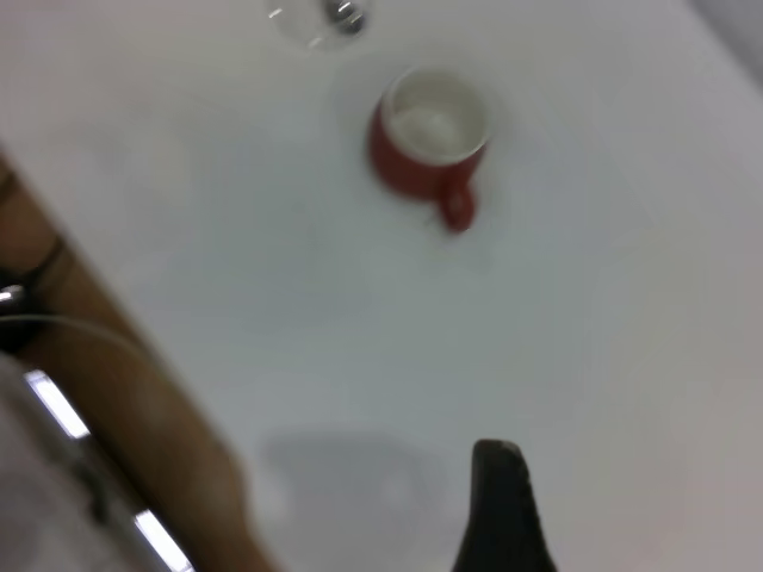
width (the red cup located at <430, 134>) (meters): 0.090
